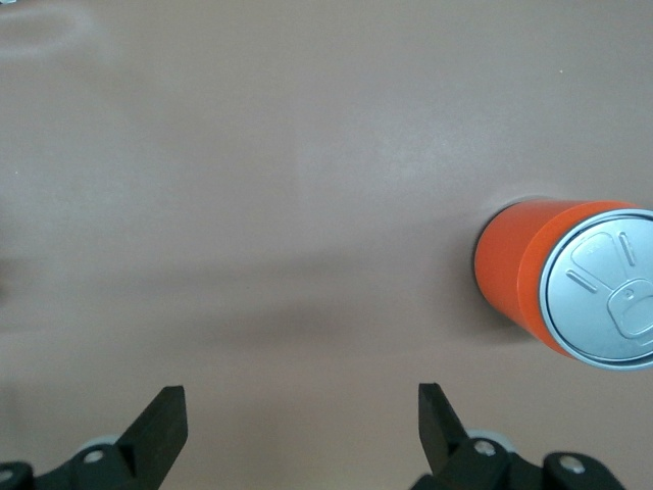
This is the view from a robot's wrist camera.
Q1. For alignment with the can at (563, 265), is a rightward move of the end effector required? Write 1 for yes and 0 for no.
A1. 1

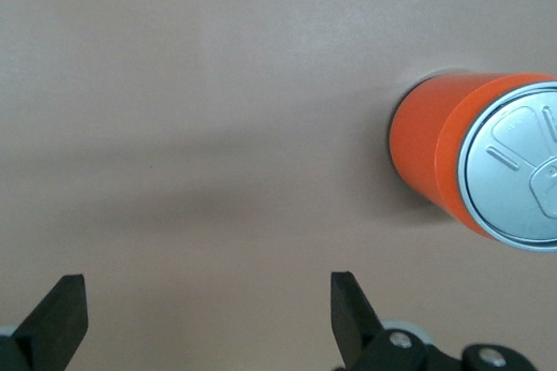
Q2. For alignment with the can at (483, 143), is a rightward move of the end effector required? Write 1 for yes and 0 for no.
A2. 1

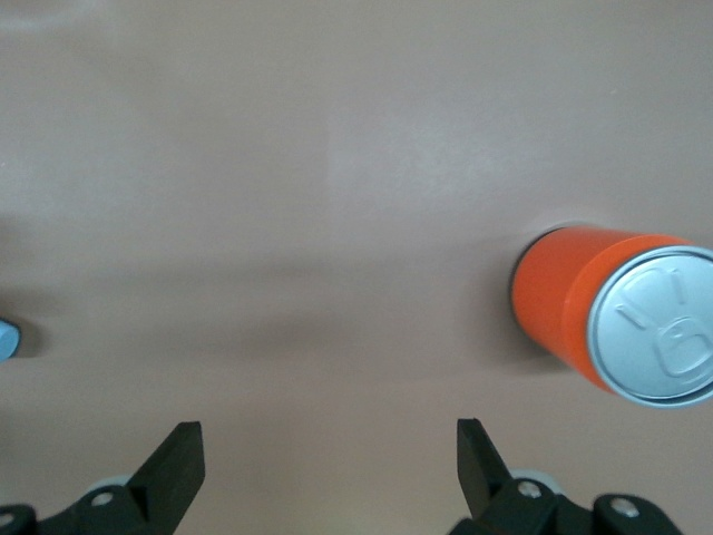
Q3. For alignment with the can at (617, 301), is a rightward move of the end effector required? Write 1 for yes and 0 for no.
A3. 1

